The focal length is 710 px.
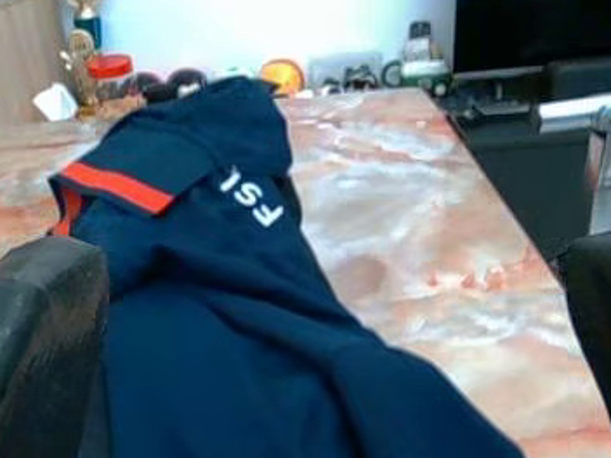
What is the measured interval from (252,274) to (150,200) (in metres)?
0.091

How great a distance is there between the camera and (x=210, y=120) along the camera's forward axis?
421 millimetres

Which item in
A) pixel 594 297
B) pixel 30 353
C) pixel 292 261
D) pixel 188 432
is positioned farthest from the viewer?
pixel 292 261

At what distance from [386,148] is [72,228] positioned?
40.9 cm

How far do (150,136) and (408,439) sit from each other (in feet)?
0.886

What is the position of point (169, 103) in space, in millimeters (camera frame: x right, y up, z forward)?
(-85, 78, 437)

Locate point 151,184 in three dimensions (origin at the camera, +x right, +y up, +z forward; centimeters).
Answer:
(-8.3, 2.3, 37.5)

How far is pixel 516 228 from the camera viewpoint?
51.6 cm

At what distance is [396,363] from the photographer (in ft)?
0.764

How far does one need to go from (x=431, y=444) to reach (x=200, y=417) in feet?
0.236

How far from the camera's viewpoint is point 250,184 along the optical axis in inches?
15.59

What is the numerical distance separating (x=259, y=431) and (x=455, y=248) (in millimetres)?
303

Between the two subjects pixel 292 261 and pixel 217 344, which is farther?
pixel 292 261

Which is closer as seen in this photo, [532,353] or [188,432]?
[188,432]

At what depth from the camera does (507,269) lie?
0.457 metres

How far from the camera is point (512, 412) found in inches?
12.85

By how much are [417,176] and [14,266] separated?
56.3 cm

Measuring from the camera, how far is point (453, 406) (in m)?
0.222

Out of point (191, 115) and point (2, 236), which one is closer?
point (191, 115)

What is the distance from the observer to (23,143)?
848 mm

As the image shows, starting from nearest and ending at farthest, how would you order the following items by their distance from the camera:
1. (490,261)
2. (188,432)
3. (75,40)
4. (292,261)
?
1. (188,432)
2. (292,261)
3. (490,261)
4. (75,40)

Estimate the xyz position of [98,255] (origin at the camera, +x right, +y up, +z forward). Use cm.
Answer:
(-3.0, -0.4, 9.8)

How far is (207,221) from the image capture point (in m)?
0.365
